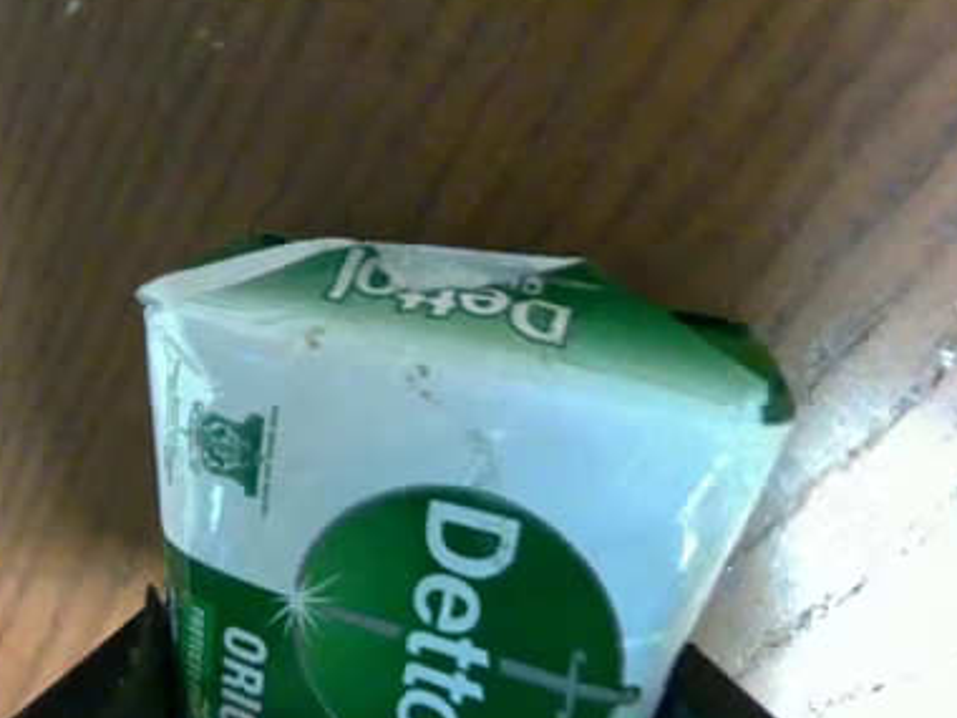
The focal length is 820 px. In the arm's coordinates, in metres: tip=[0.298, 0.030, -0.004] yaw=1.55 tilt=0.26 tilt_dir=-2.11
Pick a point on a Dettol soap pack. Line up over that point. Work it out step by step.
Dettol soap pack: at (431, 603)
Going straight down, the gripper lands at: (396, 671)
Error right in the image ≈ 0.008 m
Error up in the image ≈ 0.022 m
Image right, in the arm's axes = (cos(yaw), sin(yaw)) = (cos(1.55), sin(1.55)) = (0.021, 1.000)
Image up, in the arm's axes = (-sin(yaw), cos(yaw)) = (-1.000, 0.021)
Move = error right × image right + error up × image up = 0.008 × (0.021, 1.000) + 0.022 × (-1.000, 0.021) = (-0.022, 0.008) m
Goal = tip + move = (0.298, 0.030) + (-0.022, 0.008) = (0.276, 0.038) m
Distance to move = √((-0.022)² + 0.008²) = 0.023 m
Already lined up (within 0.02 m)? 0.023 ≥ 0.02, so no
